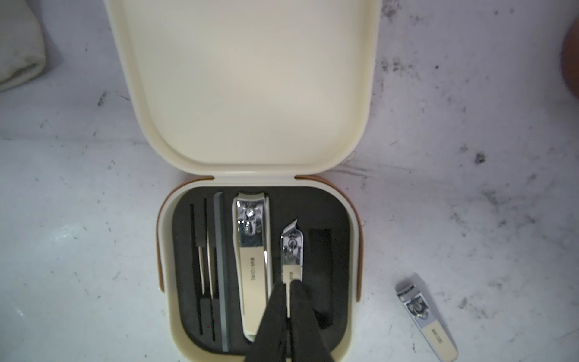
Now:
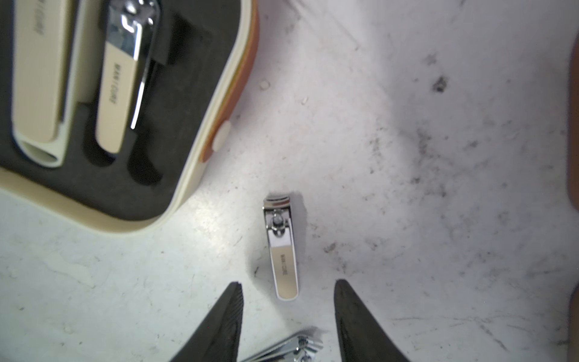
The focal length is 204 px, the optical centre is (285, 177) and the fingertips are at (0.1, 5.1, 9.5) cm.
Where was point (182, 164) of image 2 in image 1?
[342, 305]
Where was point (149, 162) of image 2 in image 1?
[319, 313]
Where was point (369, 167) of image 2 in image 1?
[460, 233]
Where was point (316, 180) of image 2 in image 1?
[425, 261]
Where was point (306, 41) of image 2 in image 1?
[376, 186]
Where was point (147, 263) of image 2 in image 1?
out of view
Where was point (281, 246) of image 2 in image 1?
[429, 324]
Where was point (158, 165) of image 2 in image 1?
[322, 312]
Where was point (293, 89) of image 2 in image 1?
[381, 215]
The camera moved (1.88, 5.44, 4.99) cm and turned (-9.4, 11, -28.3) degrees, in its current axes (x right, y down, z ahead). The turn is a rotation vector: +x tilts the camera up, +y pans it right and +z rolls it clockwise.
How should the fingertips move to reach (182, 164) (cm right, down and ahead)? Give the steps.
In image 1: (342, 305)
Lens distortion: small, but non-square pixels can throw off triangulation
Estimated depth: about 7.7 cm
Right of the camera = (x - centre x) * depth / focal length = (182 - 285) * 7.7 / 204 = -3.9 cm
Down from the camera = (y - centre y) * depth / focal length = (164 - 177) * 7.7 / 204 = -0.5 cm
From the fingertips = (right, down, depth) - fingertips = (-3.9, -0.5, 7.7) - (0.1, 5.1, 9.5) = (-4.0, -5.6, -1.8) cm
Between the fingers? no
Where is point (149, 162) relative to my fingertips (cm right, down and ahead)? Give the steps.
In image 1: (319, 313)
Lens distortion: small, but non-square pixels can throw off triangulation
Estimated depth: about 7.8 cm
Right of the camera = (x - centre x) * depth / focal length = (149 - 285) * 7.8 / 204 = -5.2 cm
Down from the camera = (y - centre y) * depth / focal length = (162 - 177) * 7.8 / 204 = -0.6 cm
From the fingertips = (right, down, depth) - fingertips = (-5.2, -0.6, 7.8) - (0.1, 5.1, 9.5) = (-5.3, -5.7, -1.7) cm
Between the fingers? no
